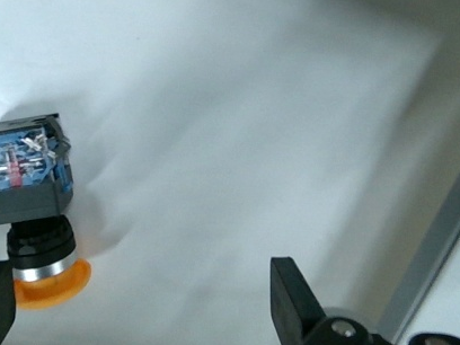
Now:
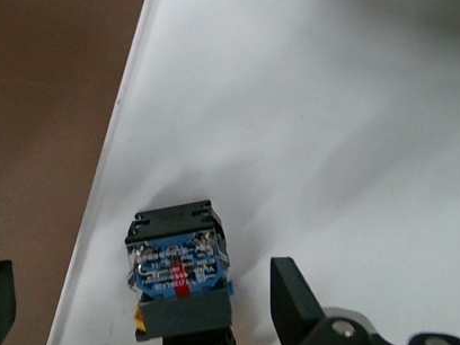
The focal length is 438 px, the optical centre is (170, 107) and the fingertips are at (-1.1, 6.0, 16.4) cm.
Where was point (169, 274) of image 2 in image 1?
[4, 168]
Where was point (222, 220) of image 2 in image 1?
[66, 129]
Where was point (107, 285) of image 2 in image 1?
out of view
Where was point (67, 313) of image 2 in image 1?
out of view
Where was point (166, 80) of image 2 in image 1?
[15, 1]
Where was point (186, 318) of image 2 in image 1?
[20, 207]
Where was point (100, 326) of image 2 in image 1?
out of view
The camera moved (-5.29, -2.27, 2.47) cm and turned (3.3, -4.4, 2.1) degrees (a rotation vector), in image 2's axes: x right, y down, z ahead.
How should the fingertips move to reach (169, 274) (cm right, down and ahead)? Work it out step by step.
In image 1: (4, 168)
Lens distortion: small
With the camera's turn undone = (4, 168) rotated by (-3.3, 4.4, -2.1) degrees = (43, 197)
Parallax in x = 43 - 169 = -126 px
Pixels from centre = 43 - 170 = -127 px
Depth = (focal length × move right - pixels from centre × move ahead) / parallax = (438 × (-5.29) - (-127) × 2.47) / (-126) = (-2317.02 - (-313.69)) / (-126) = -2003.33 / (-126) = 15.9 cm
Right of the camera = (x - centre x) × depth / focal length = (169 - 170) × 15.9 / 438 = 0.0 cm
Down from the camera = (y - centre y) × depth / focal length = (274 - 107) × 15.9 / 438 = 6.1 cm
From the fingertips = (right, down, depth) - fingertips = (0.0, 6.1, 15.9) - (-1.1, 6.0, 16.4) = (1.1, 0.1, -0.5) cm
Between the fingers? yes
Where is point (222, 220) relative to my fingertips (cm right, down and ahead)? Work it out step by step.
In image 1: (66, 129)
Lens distortion: small
With the camera's turn undone = (66, 129) rotated by (-3.3, 4.4, -2.1) degrees = (102, 157)
Parallax in x = 102 - 222 = -120 px
Pixels from centre = 102 - 170 = -68 px
Depth = (focal length × move right - pixels from centre × move ahead) / parallax = (438 × (-5.29) - (-68) × 2.47) / (-120) = (-2317.02 - (-167.96)) / (-120) = -2149.06 / (-120) = 17.9 cm
Right of the camera = (x - centre x) × depth / focal length = (222 - 170) × 17.9 / 438 = 2.1 cm
Down from the camera = (y - centre y) × depth / focal length = (220 - 107) × 17.9 / 438 = 4.6 cm
From the fingertips = (right, down, depth) - fingertips = (2.1, 4.6, 17.9) - (-1.1, 6.0, 16.4) = (3.2, -1.4, 1.5) cm
Between the fingers? no
